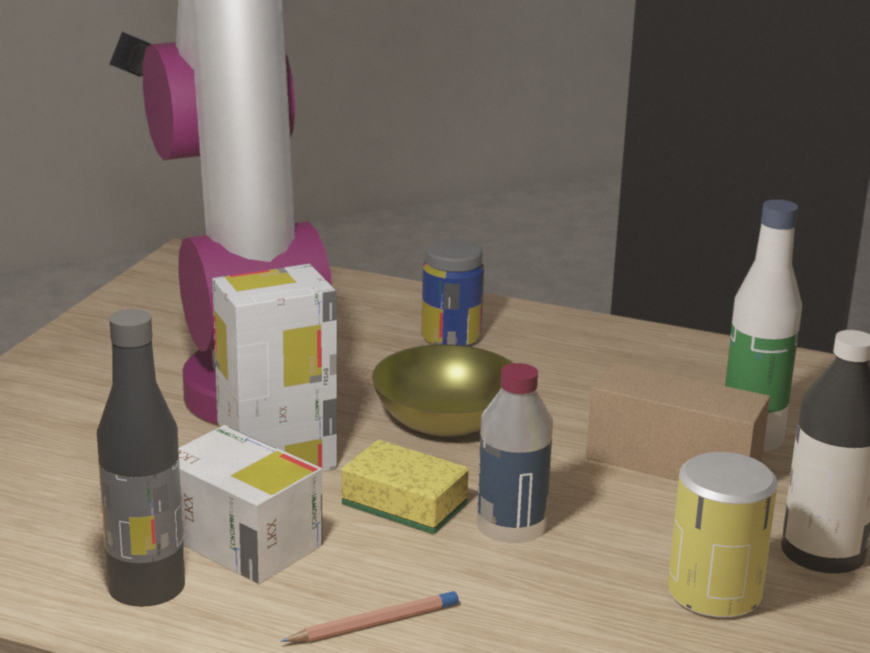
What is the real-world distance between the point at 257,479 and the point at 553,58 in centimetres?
342.5

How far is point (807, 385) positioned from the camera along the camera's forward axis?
1.584 meters

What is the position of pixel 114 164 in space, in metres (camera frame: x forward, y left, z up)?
(3.989, 0.812, 0.410)

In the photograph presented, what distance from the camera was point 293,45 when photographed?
4104 millimetres

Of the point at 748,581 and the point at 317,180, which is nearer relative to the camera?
the point at 748,581

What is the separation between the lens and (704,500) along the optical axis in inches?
46.32

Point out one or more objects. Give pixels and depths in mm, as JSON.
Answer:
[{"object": "can", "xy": [721, 534], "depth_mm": 1181}, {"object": "bottle", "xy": [833, 465], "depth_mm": 1238}]

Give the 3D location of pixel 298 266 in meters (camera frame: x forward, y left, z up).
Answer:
(1.379, 0.119, 0.052)

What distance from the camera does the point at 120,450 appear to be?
3.786 feet

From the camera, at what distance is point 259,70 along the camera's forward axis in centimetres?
138.1

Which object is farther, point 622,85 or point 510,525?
point 622,85

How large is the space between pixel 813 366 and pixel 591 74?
3081 mm

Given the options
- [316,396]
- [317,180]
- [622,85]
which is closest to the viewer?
[316,396]

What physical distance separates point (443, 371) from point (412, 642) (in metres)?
0.409

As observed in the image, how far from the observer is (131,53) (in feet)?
5.319

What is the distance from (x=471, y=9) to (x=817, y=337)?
181.3 cm

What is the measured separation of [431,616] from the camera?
121.0 cm

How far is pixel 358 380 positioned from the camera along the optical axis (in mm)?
1568
